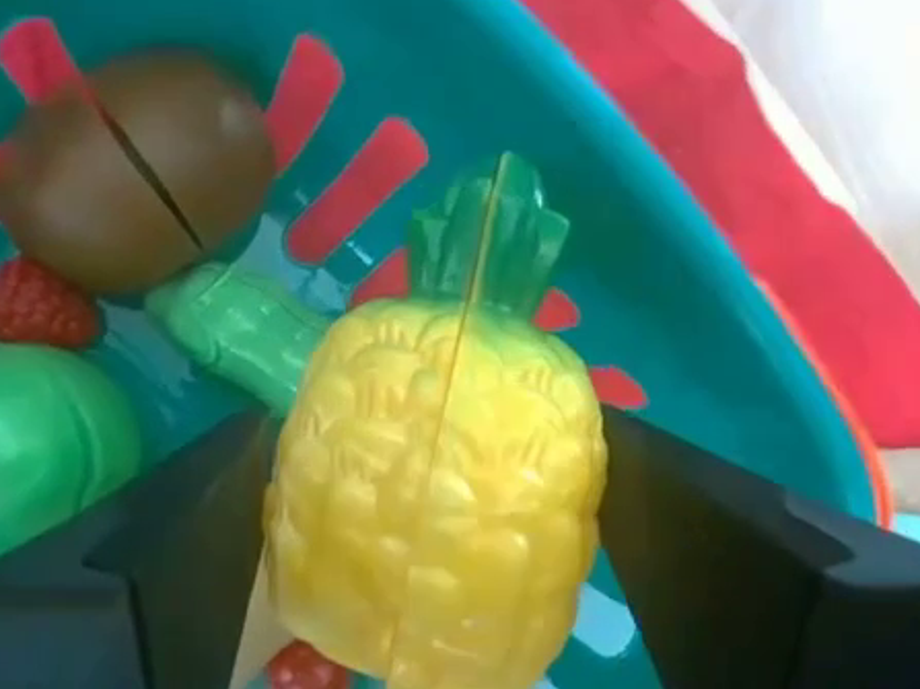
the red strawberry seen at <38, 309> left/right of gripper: Left.
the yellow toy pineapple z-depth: 8.6 centimetres.
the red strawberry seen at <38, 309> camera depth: 16.6 centimetres.
